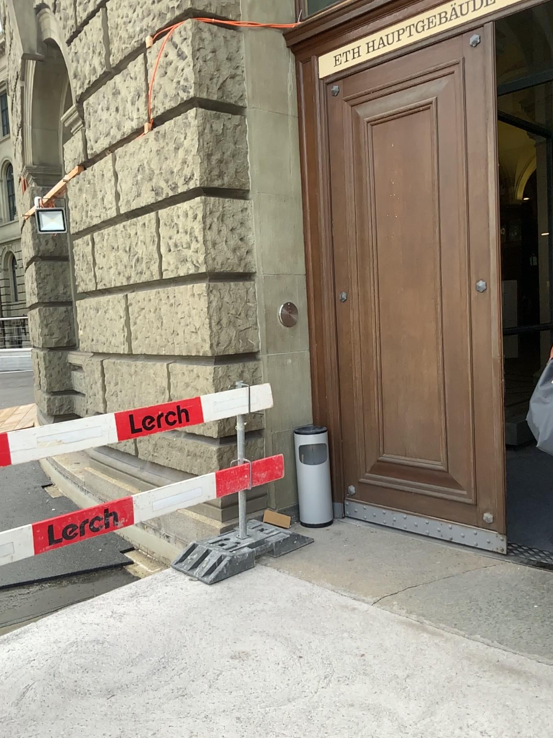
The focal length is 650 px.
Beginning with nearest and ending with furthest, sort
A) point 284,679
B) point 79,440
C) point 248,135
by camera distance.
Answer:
point 284,679
point 79,440
point 248,135

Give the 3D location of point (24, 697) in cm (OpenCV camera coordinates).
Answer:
(-99, 129, 253)

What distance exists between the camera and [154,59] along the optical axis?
163 inches

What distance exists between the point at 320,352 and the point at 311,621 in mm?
1838

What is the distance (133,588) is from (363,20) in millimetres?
3445

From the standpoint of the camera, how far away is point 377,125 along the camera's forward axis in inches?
151

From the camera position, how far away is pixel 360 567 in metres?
3.48

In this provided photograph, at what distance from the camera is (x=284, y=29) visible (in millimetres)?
4116

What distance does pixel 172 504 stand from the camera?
11.4 feet

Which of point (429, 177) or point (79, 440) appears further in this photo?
point (429, 177)

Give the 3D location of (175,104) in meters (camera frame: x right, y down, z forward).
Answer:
(-0.62, -1.63, 3.98)

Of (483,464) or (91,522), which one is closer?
(91,522)

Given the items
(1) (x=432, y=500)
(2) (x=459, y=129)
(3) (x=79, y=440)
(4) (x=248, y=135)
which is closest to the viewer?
(3) (x=79, y=440)

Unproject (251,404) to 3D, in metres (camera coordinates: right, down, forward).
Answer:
(-0.14, 0.20, 3.62)

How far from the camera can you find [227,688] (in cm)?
249

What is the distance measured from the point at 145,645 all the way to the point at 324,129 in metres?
3.14

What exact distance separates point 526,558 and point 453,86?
2.57 metres

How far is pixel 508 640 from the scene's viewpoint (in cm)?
266

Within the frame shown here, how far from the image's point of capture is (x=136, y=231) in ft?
15.1

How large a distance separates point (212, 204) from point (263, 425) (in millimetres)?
1436

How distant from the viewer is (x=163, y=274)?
428 cm

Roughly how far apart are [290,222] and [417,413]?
148cm

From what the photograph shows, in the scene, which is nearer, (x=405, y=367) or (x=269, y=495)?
(x=405, y=367)
